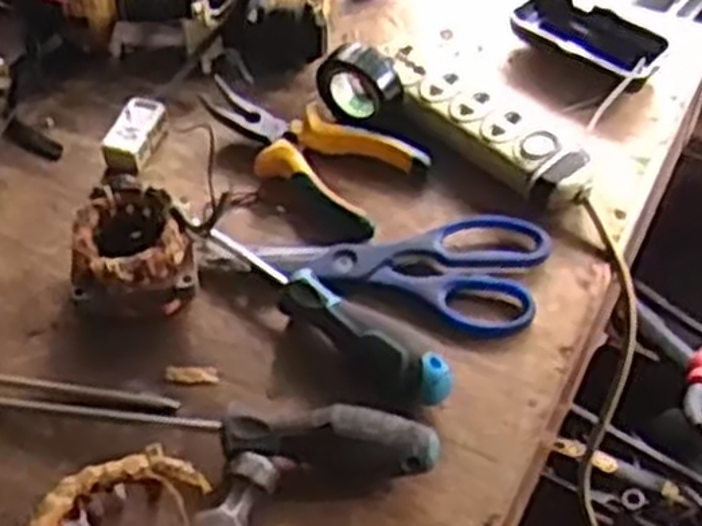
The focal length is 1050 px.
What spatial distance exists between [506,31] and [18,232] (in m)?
0.372

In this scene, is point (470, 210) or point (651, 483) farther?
point (651, 483)

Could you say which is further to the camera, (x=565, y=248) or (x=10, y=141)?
(x=10, y=141)

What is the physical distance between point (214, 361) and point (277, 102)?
226 millimetres

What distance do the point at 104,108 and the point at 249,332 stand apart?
219 mm

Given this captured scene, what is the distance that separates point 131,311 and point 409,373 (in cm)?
17.8

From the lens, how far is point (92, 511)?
0.537 meters

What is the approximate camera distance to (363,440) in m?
0.520

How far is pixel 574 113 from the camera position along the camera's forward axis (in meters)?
0.715

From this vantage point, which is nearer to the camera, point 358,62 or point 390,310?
point 390,310

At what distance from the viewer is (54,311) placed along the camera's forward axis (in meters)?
0.627

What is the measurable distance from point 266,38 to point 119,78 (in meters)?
0.108

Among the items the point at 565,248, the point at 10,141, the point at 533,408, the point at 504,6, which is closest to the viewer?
the point at 533,408

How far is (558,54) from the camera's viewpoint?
0.743 meters

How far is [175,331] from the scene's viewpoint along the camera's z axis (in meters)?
0.616

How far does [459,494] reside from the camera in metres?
0.542

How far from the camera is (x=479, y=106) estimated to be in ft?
2.245

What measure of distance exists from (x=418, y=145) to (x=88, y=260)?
22.5cm

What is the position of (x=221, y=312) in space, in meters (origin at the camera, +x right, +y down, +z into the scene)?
(-0.078, 0.030, 0.623)

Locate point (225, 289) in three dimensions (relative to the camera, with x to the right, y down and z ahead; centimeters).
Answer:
(-7.6, 1.6, 63.3)

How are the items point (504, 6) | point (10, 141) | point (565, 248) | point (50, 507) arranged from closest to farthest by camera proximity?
point (50, 507) < point (565, 248) < point (10, 141) < point (504, 6)

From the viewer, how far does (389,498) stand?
0.547 meters

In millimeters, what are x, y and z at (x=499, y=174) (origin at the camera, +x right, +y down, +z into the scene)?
(93, -55, 661)
